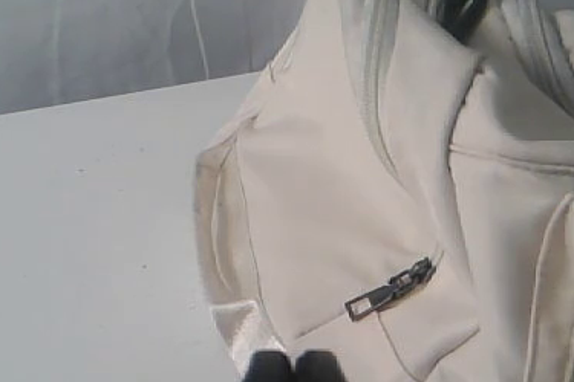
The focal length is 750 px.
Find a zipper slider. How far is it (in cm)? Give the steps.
Pixel: (400, 284)
Opposite edges: (349, 314), (433, 266)
Span in the image = √((433 − 349)² + (314 − 266)²) = 97 px
Real span ≈ 4.1 cm
Distance = focal length × real span ÷ span in the image = 750 × 4.1 ÷ 97 = 31.7 cm
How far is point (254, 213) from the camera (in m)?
0.412
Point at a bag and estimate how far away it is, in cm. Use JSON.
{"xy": [553, 178], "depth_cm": 22.6}
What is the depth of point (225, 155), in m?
0.478
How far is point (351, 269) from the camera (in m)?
0.339
